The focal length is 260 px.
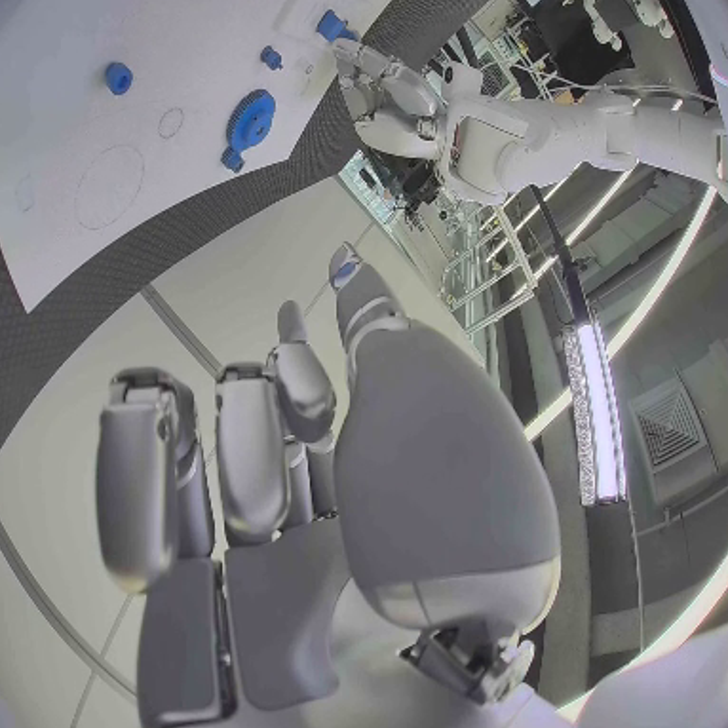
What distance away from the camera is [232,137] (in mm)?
203

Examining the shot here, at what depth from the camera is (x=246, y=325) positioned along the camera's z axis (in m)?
1.037

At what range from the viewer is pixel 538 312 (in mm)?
2500

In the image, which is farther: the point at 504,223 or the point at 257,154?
the point at 504,223

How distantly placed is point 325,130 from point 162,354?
0.978 m

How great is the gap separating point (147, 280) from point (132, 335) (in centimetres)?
90.3

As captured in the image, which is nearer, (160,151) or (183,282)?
(160,151)

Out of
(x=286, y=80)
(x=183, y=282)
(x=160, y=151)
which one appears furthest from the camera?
(x=183, y=282)

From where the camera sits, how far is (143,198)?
0.167 m

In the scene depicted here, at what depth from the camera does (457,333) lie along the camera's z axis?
1.328 meters

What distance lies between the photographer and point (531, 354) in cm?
236.9

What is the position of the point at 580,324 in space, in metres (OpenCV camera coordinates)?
(0.548, -0.080, 0.511)

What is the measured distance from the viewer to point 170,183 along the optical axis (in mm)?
186

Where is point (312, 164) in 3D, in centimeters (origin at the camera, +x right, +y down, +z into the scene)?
(-11.4, -36.1, 50.4)

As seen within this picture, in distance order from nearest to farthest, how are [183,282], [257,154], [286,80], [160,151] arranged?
1. [160,151]
2. [286,80]
3. [257,154]
4. [183,282]

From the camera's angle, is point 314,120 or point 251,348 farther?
point 251,348

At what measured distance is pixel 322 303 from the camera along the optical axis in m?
1.123

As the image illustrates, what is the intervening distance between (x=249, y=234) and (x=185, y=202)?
875mm

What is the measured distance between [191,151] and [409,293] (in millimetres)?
1118

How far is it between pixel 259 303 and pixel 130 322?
1.948ft

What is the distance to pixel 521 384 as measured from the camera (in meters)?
2.271

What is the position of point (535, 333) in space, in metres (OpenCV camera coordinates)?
(1.863, -0.264, 2.430)

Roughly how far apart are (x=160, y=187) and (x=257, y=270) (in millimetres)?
910
